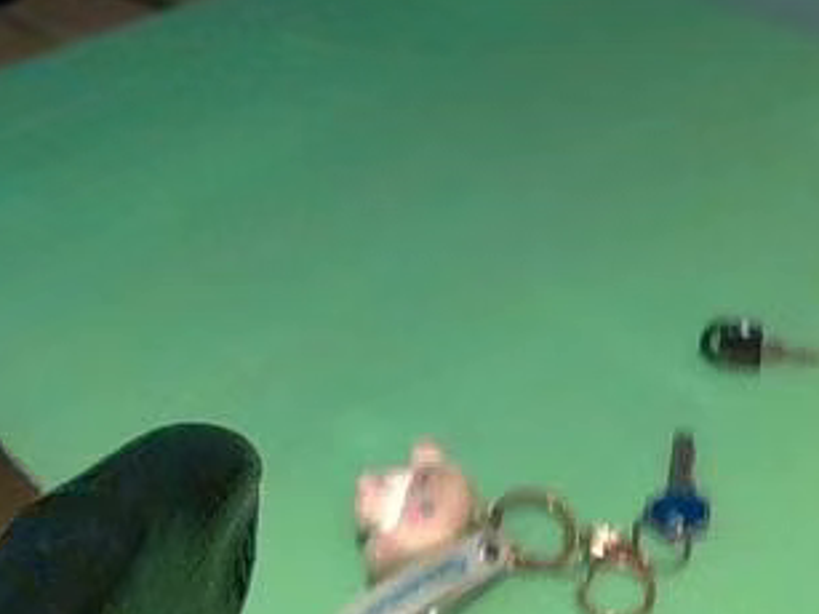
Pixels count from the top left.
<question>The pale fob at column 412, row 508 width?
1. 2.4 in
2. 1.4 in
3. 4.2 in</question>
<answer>2.</answer>
